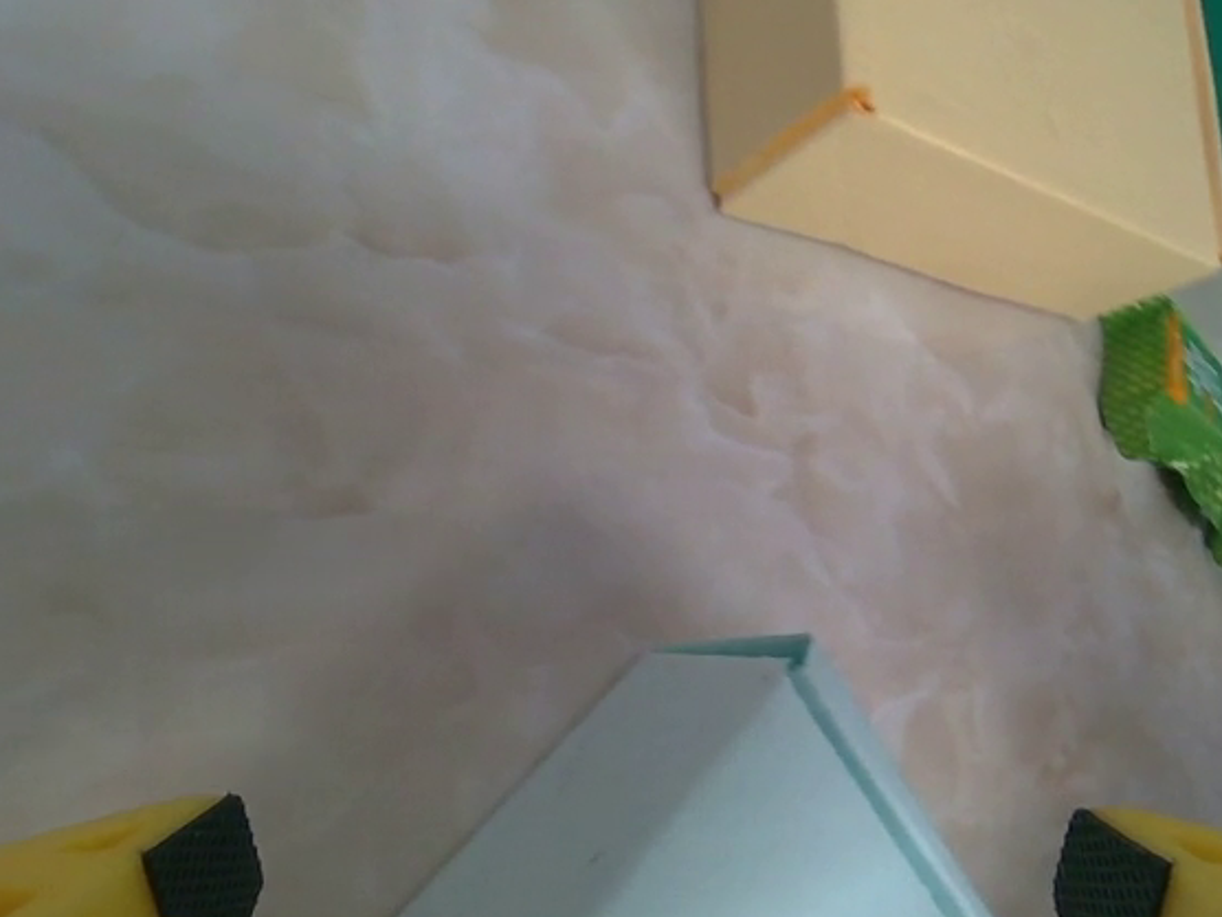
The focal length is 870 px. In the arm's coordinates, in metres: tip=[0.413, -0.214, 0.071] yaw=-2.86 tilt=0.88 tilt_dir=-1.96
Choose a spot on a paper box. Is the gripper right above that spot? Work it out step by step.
Paper box: pixel (1018, 148)
Where the gripper would land: (444, 798)
Error right in the image ≈ 0.099 m
Error up in the image ≈ 0.131 m
Image right, in the arm's axes = (cos(yaw), sin(yaw)) = (cos(-2.86), sin(-2.86)) = (-0.961, -0.278)
Image up, in the arm's axes = (-sin(yaw), cos(yaw)) = (0.278, -0.961)
Move = error right × image right + error up × image up = 0.099 × (-0.961, -0.278) + 0.131 × (0.278, -0.961) = (-0.059, -0.153) m
Goal = tip + move = (0.413, -0.214) + (-0.059, -0.153) = (0.354, -0.367) m
Length of the move = √((-0.059)² + (-0.153)²) = 0.164 m
Lined up (within 0.02 m)? 0.164 ≥ 0.02, so no
